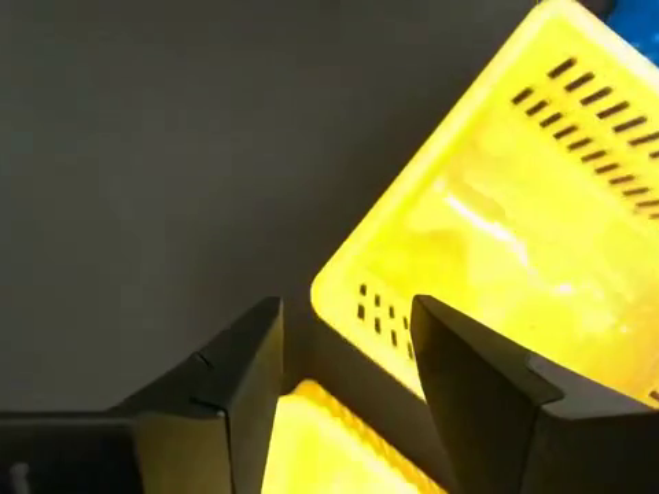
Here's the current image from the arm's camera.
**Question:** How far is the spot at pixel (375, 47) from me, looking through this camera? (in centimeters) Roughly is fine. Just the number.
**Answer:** 19

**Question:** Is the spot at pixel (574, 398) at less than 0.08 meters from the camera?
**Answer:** yep

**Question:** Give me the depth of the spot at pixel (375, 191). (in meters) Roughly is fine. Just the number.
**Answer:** 0.20

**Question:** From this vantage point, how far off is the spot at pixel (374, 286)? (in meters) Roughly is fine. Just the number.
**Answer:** 0.19

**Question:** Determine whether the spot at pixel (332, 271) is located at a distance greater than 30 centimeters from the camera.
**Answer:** nope

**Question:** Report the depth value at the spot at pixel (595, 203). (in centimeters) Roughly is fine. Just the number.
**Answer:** 19

